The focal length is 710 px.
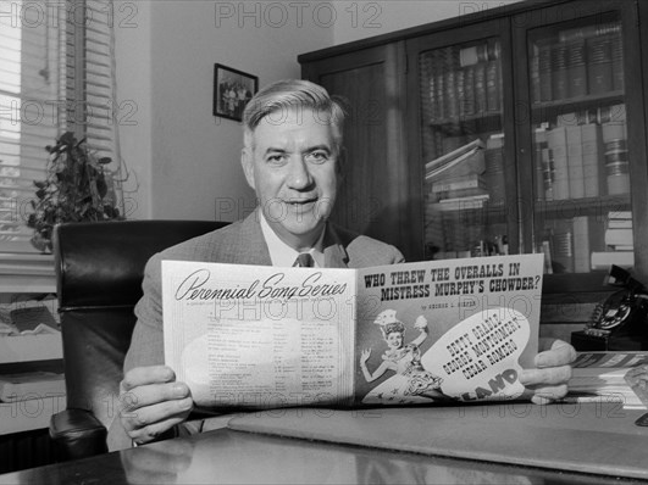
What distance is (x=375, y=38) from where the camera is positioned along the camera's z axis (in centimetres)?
264

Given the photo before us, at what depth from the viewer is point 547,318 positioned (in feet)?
7.60

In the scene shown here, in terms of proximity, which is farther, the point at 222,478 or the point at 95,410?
the point at 95,410

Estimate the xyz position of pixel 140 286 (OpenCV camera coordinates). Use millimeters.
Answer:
(-352, 86, 1366)

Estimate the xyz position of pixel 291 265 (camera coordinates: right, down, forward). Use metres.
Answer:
(-0.06, 0.04, 1.31)

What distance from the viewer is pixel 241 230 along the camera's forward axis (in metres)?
1.28

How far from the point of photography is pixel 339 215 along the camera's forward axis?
8.91 feet

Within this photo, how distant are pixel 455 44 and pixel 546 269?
860 mm

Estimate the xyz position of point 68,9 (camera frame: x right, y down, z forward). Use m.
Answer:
(-0.81, -0.74, 2.25)

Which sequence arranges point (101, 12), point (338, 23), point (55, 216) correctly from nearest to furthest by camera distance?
point (55, 216), point (101, 12), point (338, 23)

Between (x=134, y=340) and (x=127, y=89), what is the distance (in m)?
1.38

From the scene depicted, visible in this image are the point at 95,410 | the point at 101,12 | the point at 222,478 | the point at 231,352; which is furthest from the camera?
the point at 101,12

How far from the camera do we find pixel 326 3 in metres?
3.09

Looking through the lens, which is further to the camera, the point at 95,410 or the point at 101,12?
the point at 101,12

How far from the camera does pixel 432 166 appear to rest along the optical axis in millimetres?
2573

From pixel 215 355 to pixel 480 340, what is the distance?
31 cm

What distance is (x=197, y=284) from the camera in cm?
80

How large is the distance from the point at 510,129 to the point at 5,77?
1.61 metres

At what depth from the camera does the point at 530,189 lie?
237 cm

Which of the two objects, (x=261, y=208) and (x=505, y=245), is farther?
(x=505, y=245)

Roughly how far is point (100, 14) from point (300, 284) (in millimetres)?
1836

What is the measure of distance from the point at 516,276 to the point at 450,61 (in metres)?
1.86

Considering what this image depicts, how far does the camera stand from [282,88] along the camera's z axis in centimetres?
132
